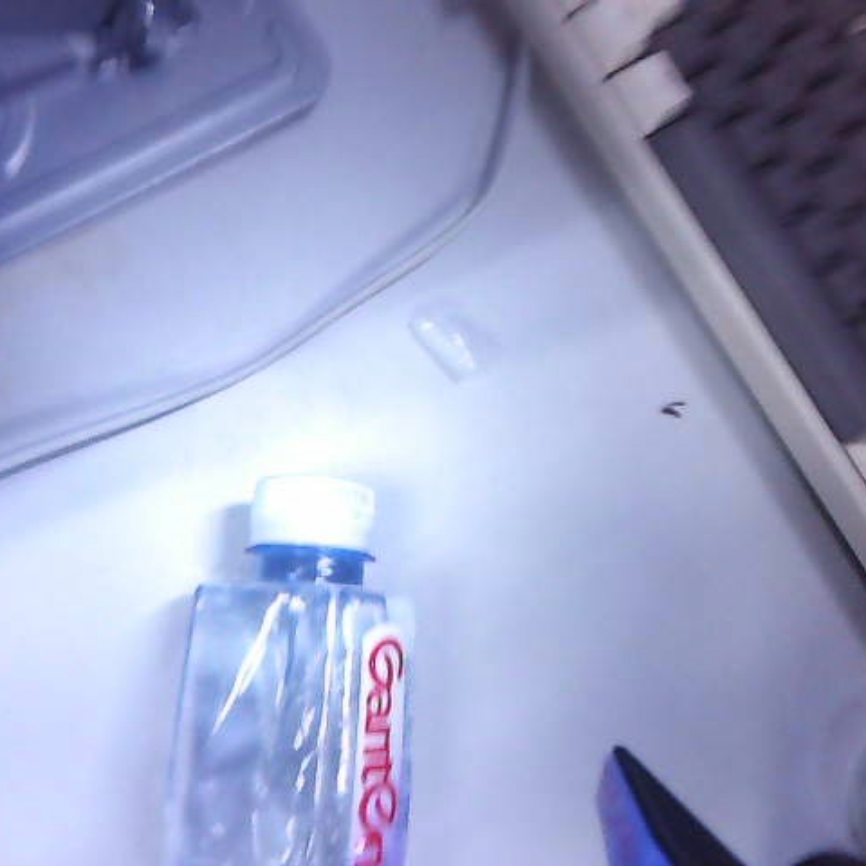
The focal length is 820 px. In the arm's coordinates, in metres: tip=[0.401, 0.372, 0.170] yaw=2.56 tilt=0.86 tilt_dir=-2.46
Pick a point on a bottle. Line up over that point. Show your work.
Bottle: pixel (294, 704)
Going straight down, the gripper lands at: (189, 696)
Offset right in the picture ≈ 0.021 m
Offset up in the picture ≈ -0.001 m
Picture right, in the arm's axes = (cos(yaw), sin(yaw)) = (cos(2.56), sin(2.56)) = (-0.836, 0.549)
Picture up, in the arm's axes = (-sin(yaw), cos(yaw)) = (-0.549, -0.836)
Move = offset right * picture right + offset up * picture up = 0.021 * (-0.836, 0.549) + (-0.001) * (-0.549, -0.836) = (-0.017, 0.012) m
Target = tip + move = (0.401, 0.372) + (-0.017, 0.012) = (0.384, 0.384) m
Length of the move = sqrt((-0.017)^2 + 0.012^2) = 0.021 m
Already lined up (within 0.02 m)? 0.021 >= 0.02, so no
